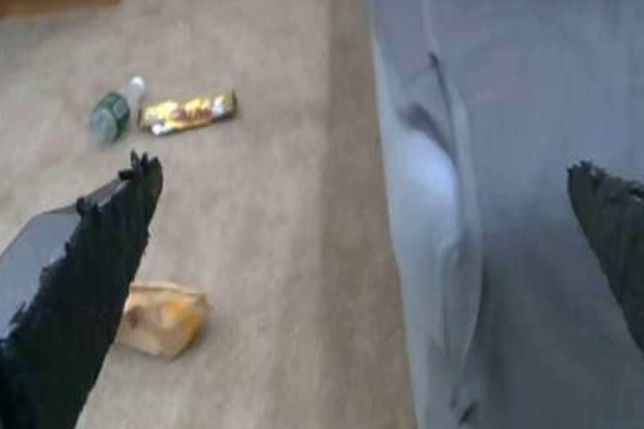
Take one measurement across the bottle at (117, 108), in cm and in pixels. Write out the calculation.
Physical span ≈ 15.9 cm
Edge pixels: (94, 135), (143, 80)
Apparent span = √((143 - 94)² + (135 - 80)²) = 74 px
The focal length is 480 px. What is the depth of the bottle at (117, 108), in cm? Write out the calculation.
Depth = focal length × physical span / apparent span = 480 × 15.9 / 74 = 103.1 cm
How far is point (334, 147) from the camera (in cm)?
93.8
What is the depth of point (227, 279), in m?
0.739
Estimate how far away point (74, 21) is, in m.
1.464
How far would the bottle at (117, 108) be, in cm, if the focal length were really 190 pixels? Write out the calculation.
Depth = focal length × physical span / apparent span = 190 × 15.9 / 74 = 40.8 cm
